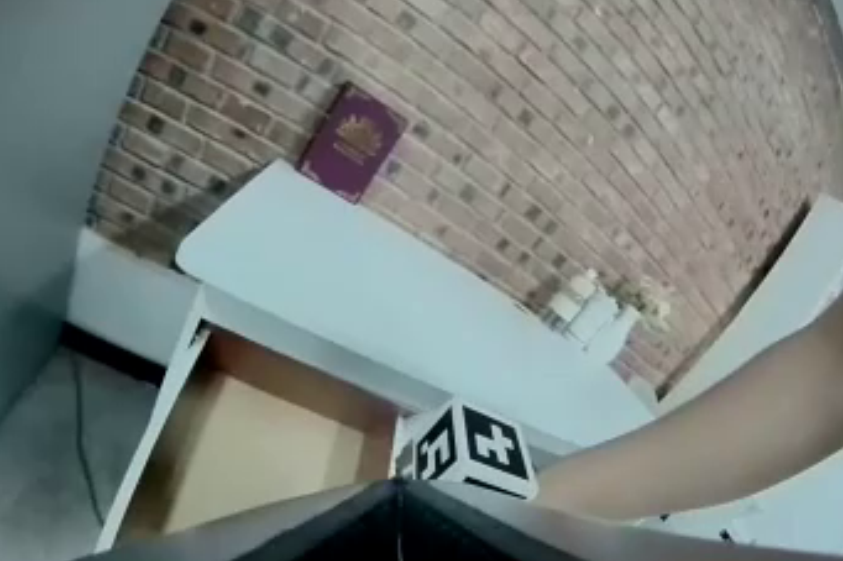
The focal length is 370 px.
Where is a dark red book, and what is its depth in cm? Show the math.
Location: (359, 132)
Endpoints: (319, 126), (384, 162)
Size in pixels = sqrt((384 - 319)**2 + (162 - 126)**2) = 74 px
Physical size ~ 15.9 cm
Depth = focal length * physical size / size in pixels = 370 * 15.9 / 74 = 79.5 cm
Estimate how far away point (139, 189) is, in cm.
75.9
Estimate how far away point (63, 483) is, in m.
0.610
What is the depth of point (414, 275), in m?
0.664
